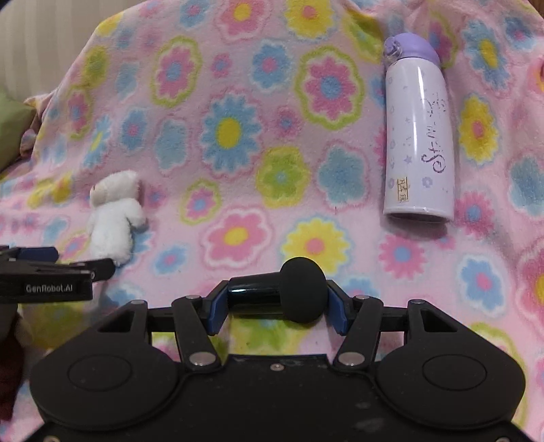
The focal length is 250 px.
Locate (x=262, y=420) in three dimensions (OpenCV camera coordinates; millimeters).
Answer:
(-3, 38, 38)

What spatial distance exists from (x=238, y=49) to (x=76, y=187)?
264 mm

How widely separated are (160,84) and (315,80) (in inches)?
6.53

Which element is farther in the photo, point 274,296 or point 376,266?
point 376,266

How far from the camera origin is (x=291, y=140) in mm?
225

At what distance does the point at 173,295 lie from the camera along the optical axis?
16.5 centimetres

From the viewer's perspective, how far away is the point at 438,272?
155 millimetres

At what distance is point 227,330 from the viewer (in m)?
0.14

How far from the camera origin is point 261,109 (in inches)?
8.70

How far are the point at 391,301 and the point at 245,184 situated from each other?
16.5 centimetres

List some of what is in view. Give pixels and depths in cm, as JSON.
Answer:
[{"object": "black microphone", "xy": [299, 292], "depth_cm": 11.9}, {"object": "bear", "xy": [114, 221], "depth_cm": 20.3}]

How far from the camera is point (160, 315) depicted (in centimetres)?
8.6

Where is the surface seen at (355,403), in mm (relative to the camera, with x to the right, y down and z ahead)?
(16, 37, 42)

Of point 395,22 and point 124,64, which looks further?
point 124,64

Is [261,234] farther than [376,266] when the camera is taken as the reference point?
Yes

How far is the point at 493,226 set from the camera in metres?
0.15

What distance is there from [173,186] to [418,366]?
0.26 meters

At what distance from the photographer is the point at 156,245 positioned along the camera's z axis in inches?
8.27
